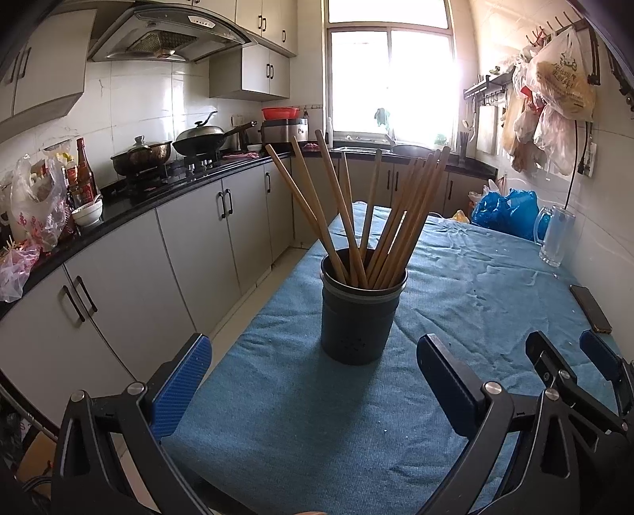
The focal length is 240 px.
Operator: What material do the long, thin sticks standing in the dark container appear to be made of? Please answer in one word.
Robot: Wood
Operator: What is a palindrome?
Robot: A palindrome is a word or phrase that reads the same forwards and backwards.
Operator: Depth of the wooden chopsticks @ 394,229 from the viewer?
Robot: From where the picture was taken, the wooden chopsticks @ 394,229 is about 0.234 metres away.
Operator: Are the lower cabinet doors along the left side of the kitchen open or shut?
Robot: They are shut.
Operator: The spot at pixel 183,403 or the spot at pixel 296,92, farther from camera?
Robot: In this photo, of the spot at pixel 183,403 and the spot at pixel 296,92, the more distant one is the spot at pixel 296,92.
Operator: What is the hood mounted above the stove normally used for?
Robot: It is normally used to draw away smoke, steam and odours produced by cooking.
